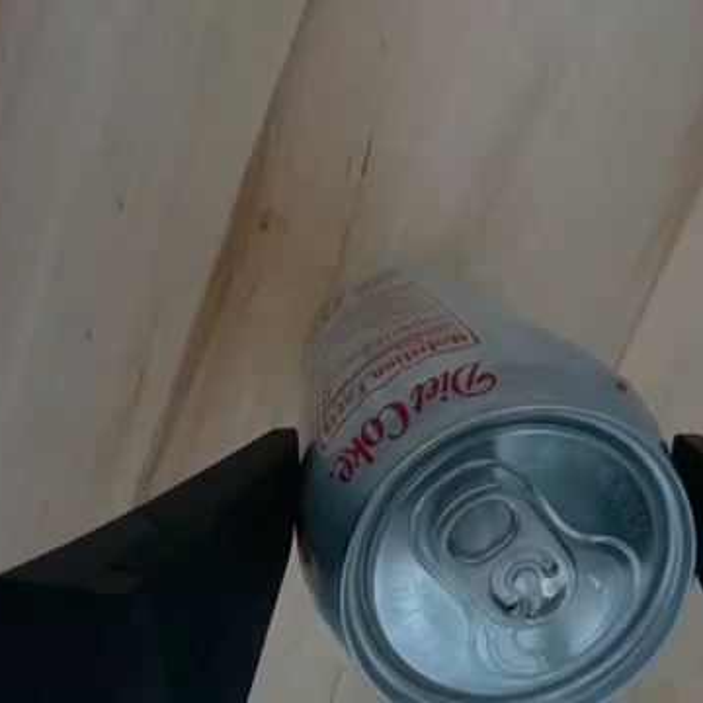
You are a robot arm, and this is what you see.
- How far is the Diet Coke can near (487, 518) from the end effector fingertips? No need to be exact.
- around 2 centimetres
